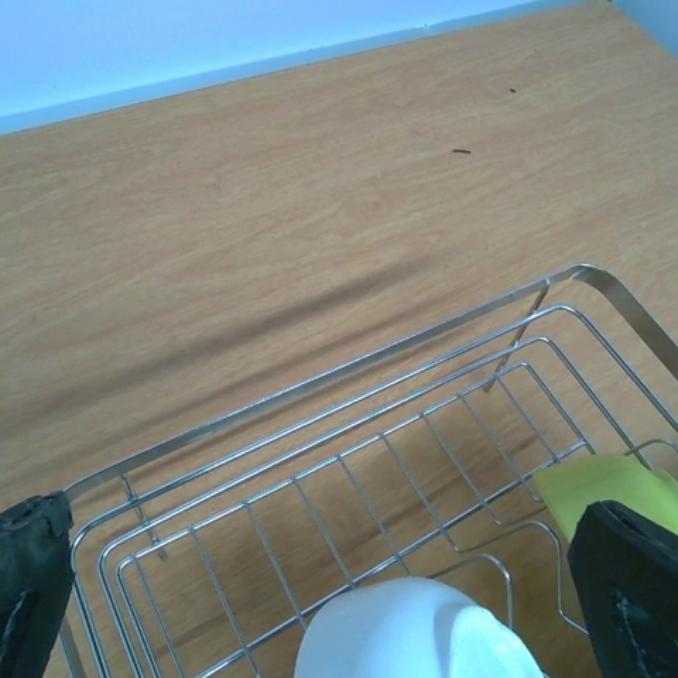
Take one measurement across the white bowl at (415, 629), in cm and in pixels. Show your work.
Actual span ≈ 7.8 cm
Edges: (308, 627), (507, 627)
Span in pixels = 507 − 308 = 199 px
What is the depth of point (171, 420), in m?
0.335
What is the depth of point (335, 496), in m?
0.330
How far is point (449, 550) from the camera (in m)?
0.326
